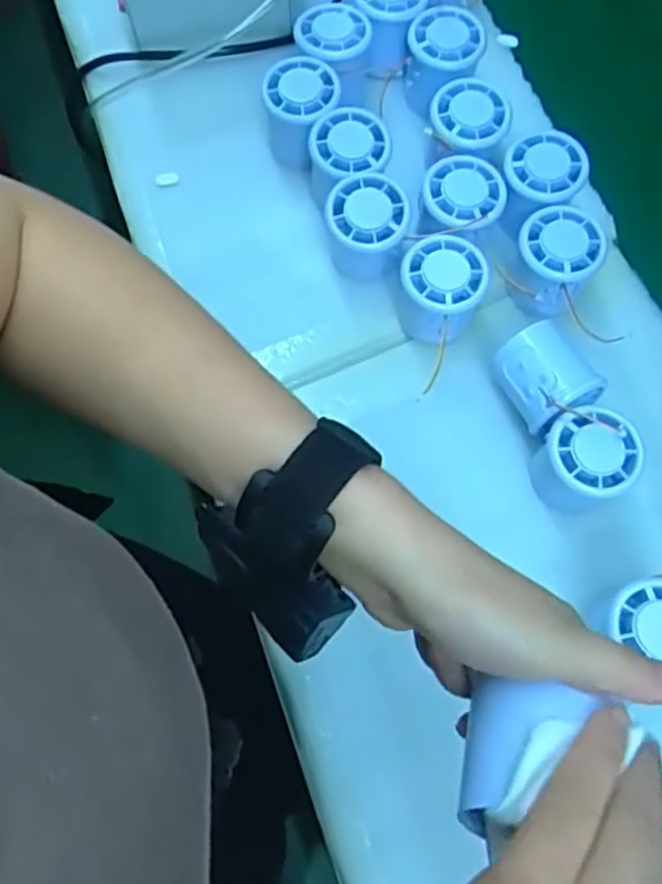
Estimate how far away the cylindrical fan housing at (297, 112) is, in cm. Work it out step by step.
Edge pixels: (300, 55), (300, 170)
True size ≈ 8.5 cm
Size in the image = 170 - 55 = 115 px
Focal length ≈ 710 px
Depth = focal length * true size / size in the image = 710 * 8.5 / 115 = 52.5 cm
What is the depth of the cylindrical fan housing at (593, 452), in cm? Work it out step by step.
Edge pixels: (531, 459), (644, 458)
True size ≈ 7.1 cm
Size in the image = sqrt((644 - 531)^2 + (459 - 458)^2) = 113 px
Depth = focal length * true size / size in the image = 710 * 7.1 / 113 = 44.6 cm
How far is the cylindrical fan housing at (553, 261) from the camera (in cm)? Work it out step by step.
Edge pixels: (557, 205), (556, 315)
True size ≈ 7.6 cm
Size in the image = sqrt((557 - 556)^2 + (315 - 205)^2) = 110 px
Depth = focal length * true size / size in the image = 710 * 7.6 / 110 = 49.1 cm
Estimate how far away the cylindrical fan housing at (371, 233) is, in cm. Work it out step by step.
Edge pixels: (366, 174), (366, 281)
True size ≈ 7.5 cm
Size in the image = 281 - 174 = 107 px
Depth = focal length * true size / size in the image = 710 * 7.5 / 107 = 49.8 cm
